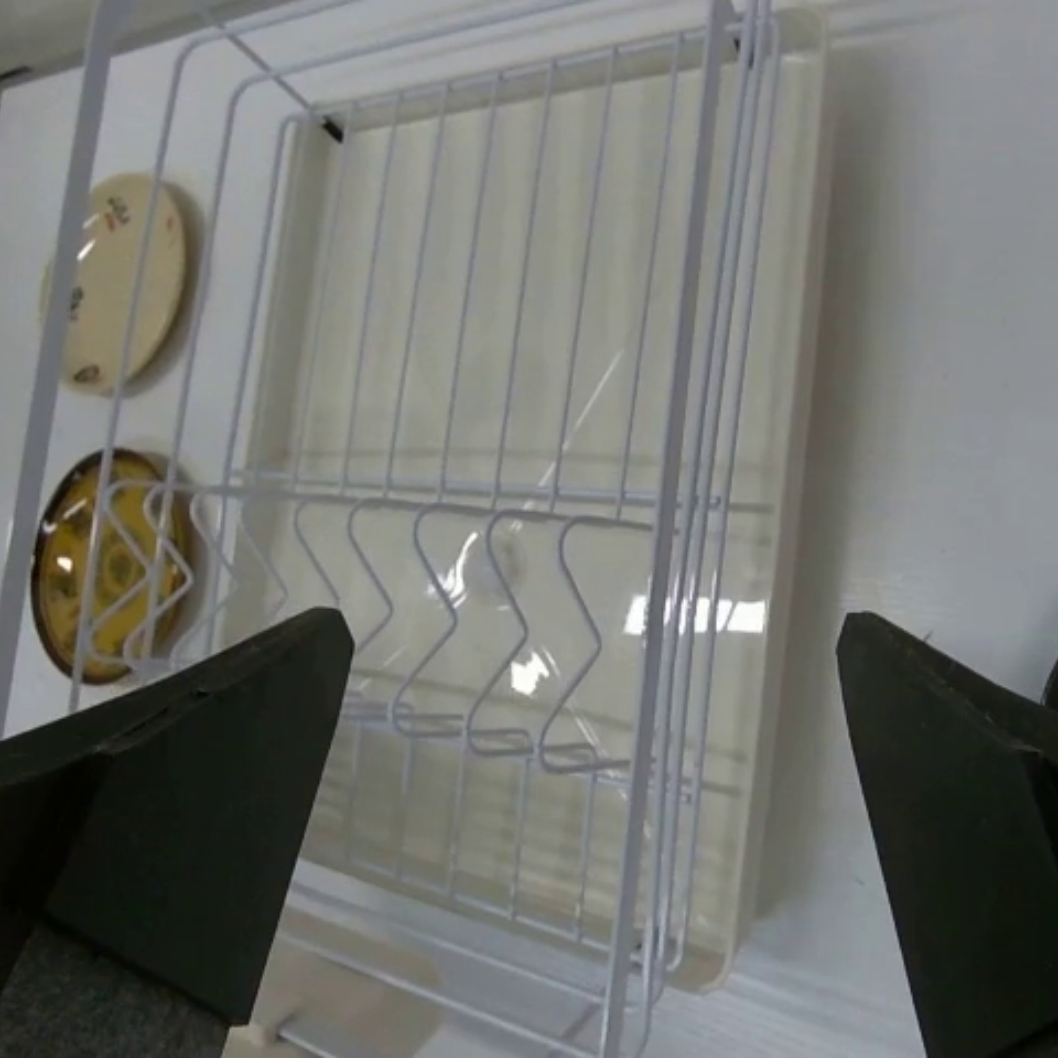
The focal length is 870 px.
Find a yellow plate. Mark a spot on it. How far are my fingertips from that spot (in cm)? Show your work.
Where the fingertips would meet: pixel (589, 634), depth ~ 14.9 cm
Yellow plate: pixel (122, 203), depth ~ 59.2 cm
Forward = object depth - fingertip depth = 59.2 - 14.9 = 44.3 cm
Right of the fingertips ~ -34.1 cm
Down from the fingertips ~ -24.0 cm
Distance = sqrt(forward**2 + right**2 + down**2) = sqrt(44.3**2 + (-34.1)**2 + (-24.0)**2) = 60.8 cm
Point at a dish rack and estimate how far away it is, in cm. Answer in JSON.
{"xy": [468, 408], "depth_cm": 42.0}
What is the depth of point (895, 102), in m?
0.360
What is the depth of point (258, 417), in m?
0.455
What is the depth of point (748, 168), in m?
0.358
